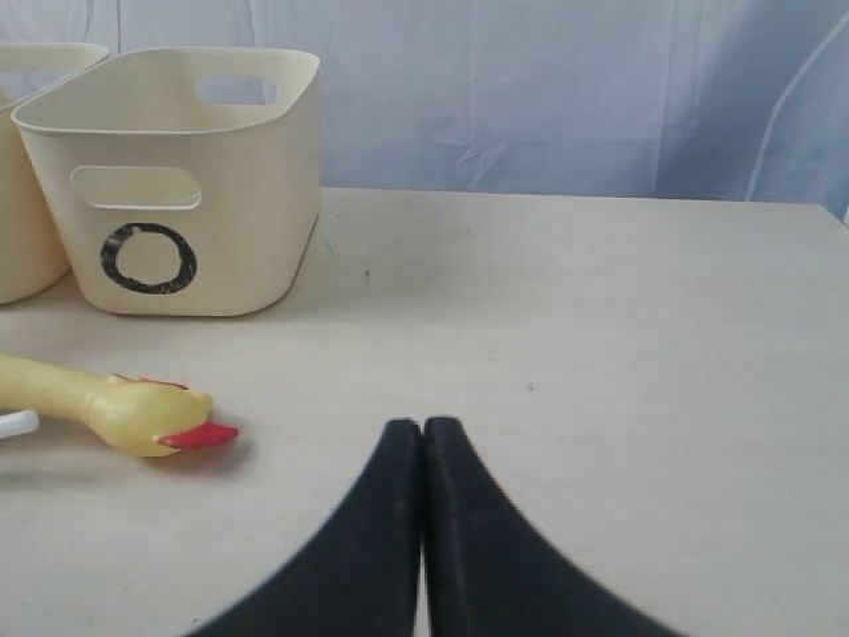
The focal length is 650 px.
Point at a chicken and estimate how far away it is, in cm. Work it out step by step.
Pixel: (146, 418)
Opposite edges: (110, 445), (122, 377)
Apparent size = sqrt((122 - 110)^2 + (445 - 377)^2) = 69 px
True size: about 3.7 cm
Depth = focal length * true size / apparent size = 650 * 3.7 / 69 = 34.9 cm
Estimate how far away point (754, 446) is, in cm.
38.3
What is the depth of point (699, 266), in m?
0.56
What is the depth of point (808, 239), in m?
0.60
